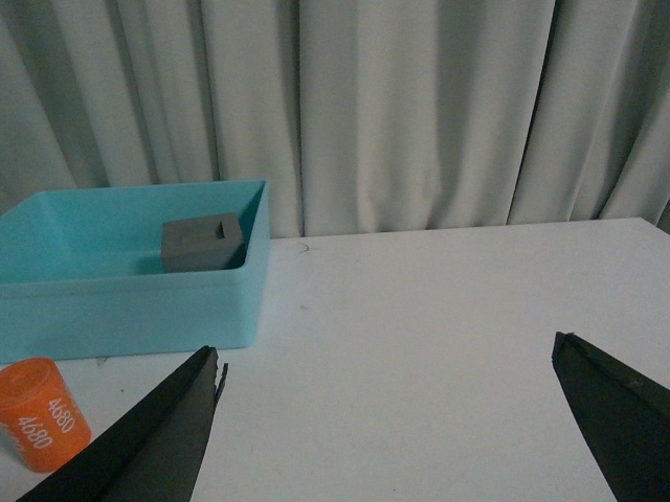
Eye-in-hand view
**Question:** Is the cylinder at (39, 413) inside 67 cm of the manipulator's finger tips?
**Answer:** yes

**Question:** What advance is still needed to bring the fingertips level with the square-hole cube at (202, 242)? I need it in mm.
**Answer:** ~336 mm

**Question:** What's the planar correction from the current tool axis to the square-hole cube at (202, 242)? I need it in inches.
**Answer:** 6.2 in to the left and 5.9 in down

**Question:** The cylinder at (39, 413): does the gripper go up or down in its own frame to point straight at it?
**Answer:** down

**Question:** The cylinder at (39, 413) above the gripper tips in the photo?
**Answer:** no

